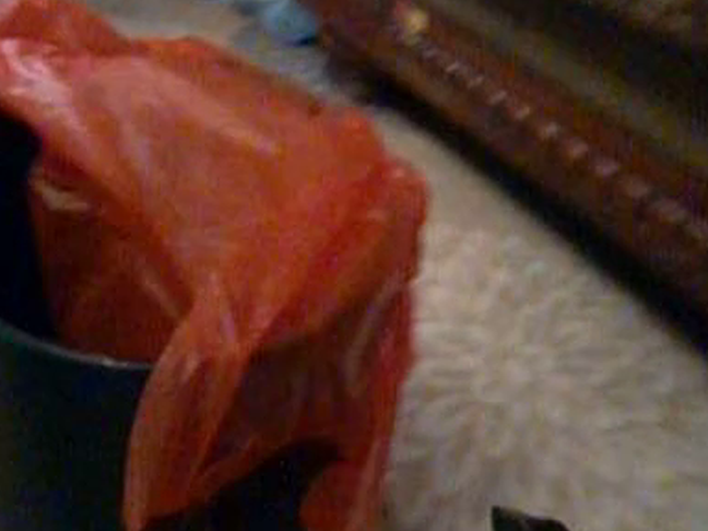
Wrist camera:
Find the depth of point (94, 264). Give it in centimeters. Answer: 29.7cm
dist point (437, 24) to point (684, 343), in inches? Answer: 17.2in
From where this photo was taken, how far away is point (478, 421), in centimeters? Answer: 58.6cm
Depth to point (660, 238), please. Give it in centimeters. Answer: 66.0cm
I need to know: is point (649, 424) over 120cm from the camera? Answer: no
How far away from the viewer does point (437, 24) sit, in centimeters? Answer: 85.0cm
